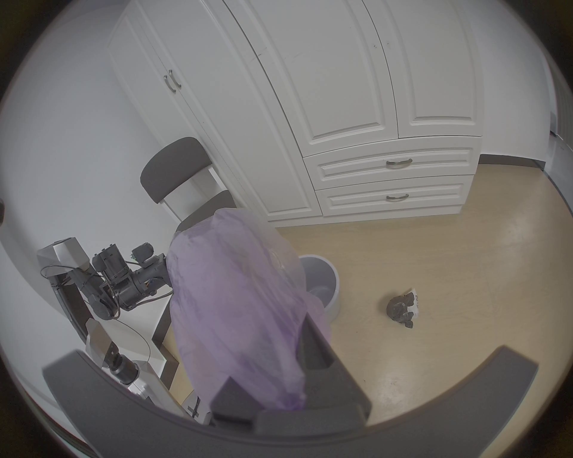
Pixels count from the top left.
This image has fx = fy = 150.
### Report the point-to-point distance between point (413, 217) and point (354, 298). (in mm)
548 millimeters.

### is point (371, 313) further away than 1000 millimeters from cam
No.

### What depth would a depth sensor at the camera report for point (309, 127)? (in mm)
529 millimeters.

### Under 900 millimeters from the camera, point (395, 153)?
Yes.

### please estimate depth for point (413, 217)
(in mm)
698 millimeters.

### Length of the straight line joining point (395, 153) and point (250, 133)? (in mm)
609 millimeters.

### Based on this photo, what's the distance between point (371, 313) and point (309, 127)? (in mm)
762 millimeters.

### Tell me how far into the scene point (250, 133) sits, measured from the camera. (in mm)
601 millimeters.

